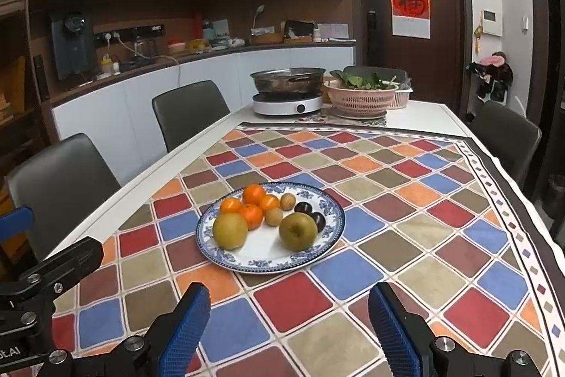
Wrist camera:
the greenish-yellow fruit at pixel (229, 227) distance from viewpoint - 36.3 centimeters
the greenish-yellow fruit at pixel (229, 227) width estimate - 4.6 centimeters
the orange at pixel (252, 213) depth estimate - 40.2 centimeters
